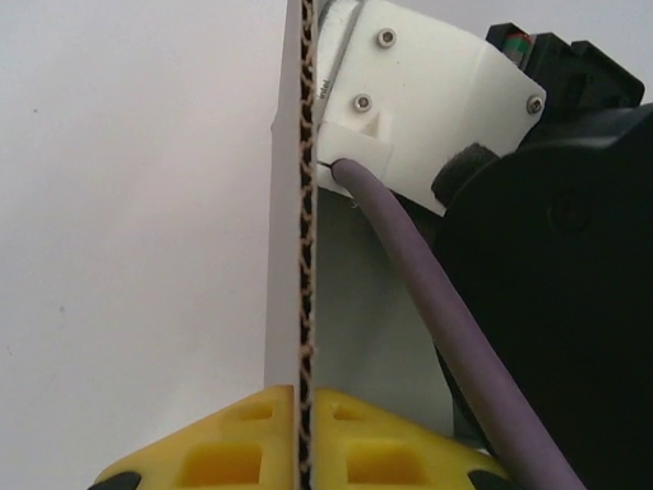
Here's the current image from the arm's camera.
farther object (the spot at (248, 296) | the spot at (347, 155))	the spot at (248, 296)
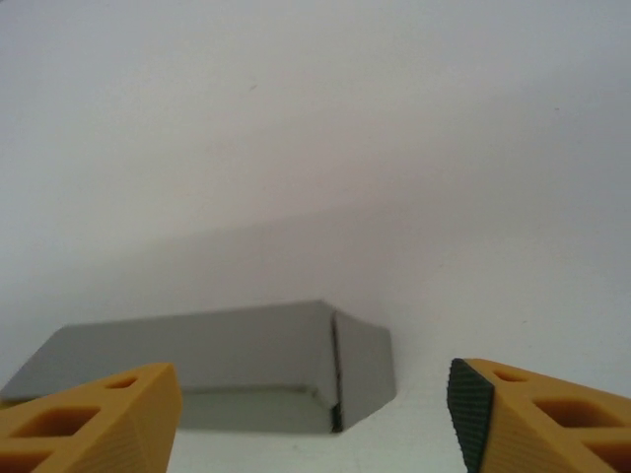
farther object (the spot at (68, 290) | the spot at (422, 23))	the spot at (68, 290)
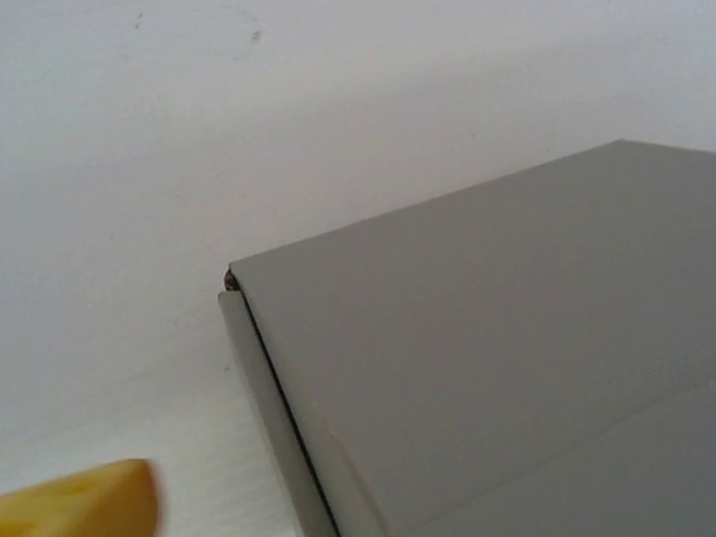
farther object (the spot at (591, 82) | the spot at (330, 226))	the spot at (591, 82)
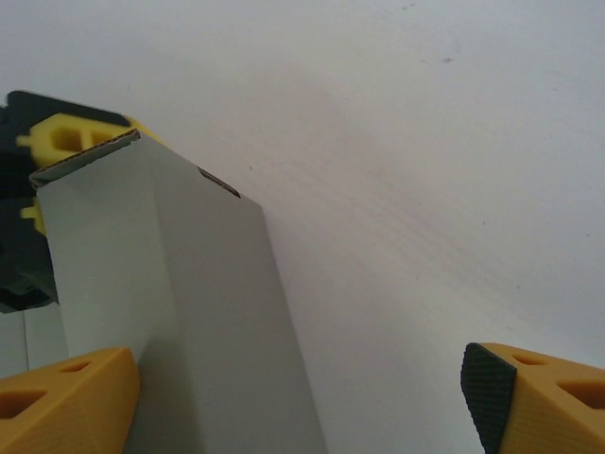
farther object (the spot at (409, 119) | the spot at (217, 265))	the spot at (409, 119)
